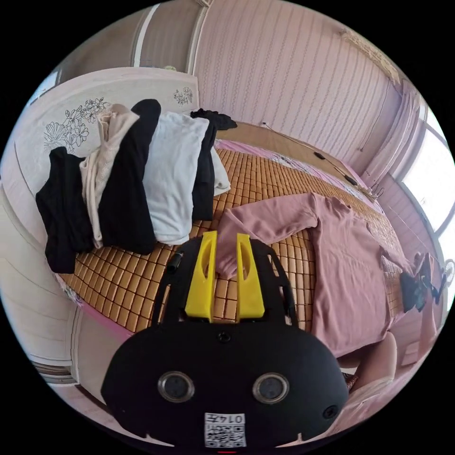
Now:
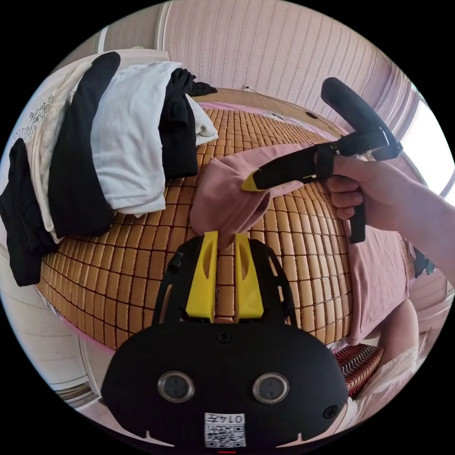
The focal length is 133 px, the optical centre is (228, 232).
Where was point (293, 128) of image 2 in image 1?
[297, 173]
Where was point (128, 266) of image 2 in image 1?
[158, 276]
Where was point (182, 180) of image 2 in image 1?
[200, 222]
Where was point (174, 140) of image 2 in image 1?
[199, 195]
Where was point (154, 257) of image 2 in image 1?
hidden
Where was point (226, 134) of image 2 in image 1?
[237, 182]
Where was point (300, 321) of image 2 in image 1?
hidden
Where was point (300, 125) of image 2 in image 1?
[304, 170]
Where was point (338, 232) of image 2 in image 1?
[312, 272]
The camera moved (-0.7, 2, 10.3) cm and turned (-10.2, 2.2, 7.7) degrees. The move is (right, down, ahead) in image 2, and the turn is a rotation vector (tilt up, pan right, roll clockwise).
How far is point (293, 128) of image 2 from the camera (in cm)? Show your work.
In image 1: (297, 173)
Lens distortion: too large to triangulate
Depth by eye ≈ 46.3 cm
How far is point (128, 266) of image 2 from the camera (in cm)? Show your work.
In image 1: (158, 276)
Lens distortion: too large to triangulate
Depth by eye ≈ 15.1 cm
